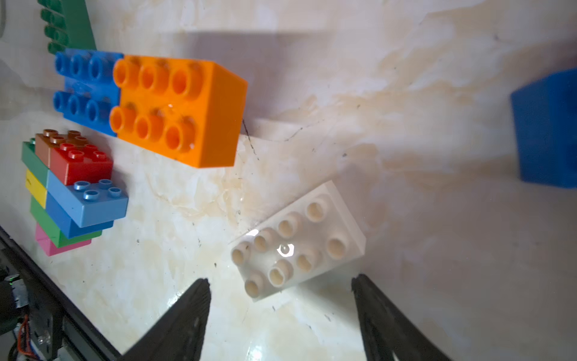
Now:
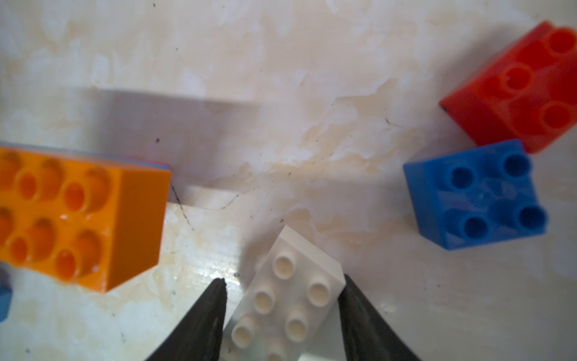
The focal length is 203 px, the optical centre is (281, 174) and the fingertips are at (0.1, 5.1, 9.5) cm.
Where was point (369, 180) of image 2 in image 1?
[457, 112]
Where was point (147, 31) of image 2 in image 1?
out of view
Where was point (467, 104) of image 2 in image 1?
out of view
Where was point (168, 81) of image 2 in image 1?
[244, 18]
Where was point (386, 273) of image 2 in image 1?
[464, 219]
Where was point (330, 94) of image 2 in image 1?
[419, 11]
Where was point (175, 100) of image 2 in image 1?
[249, 36]
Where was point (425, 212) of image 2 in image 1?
[536, 146]
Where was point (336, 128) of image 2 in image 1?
[422, 52]
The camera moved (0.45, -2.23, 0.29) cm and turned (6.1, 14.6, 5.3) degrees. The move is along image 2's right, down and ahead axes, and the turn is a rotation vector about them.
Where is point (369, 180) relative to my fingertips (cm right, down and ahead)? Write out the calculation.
In image 1: (457, 112)
Lens distortion: small
Corrected for the turn = (457, 112) rotated by (-6.1, -14.6, -5.3) degrees = (374, 132)
Disparity in y = 132 - 180 = -48 px
Pixels from centre = 132 - 174 = -42 px
Depth = (focal length * move down - pixels from centre * move ahead) / disparity = (203 * (-2.23) - (-42) * 0.29) / (-48) = (-452.69 - (-12.18)) / (-48) = -440.51 / (-48) = 9.2 cm
Right of the camera = (x - centre x) * depth / focal length = (369 - 281) * 9.2 / 203 = 4.0 cm
Down from the camera = (y - centre y) * depth / focal length = (180 - 174) * 9.2 / 203 = 0.3 cm
Offset = (right, down, depth) - fingertips = (4.0, 0.3, 9.2) - (0.1, 5.1, 9.5) = (3.9, -4.8, -0.3) cm
Would the fingertips close on that exact spot? no
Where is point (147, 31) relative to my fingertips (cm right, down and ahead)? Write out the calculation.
In image 1: out of view, so can't triangulate
Depth ≈ 12.6 cm
Right of the camera ≈ -8.4 cm
Down from the camera ≈ -8.3 cm
Offset = (right, down, depth) - fingertips = (-8.4, -8.3, 12.6) - (0.1, 5.1, 9.5) = (-8.5, -13.4, 3.1) cm
Would the fingertips close on that exact spot? no
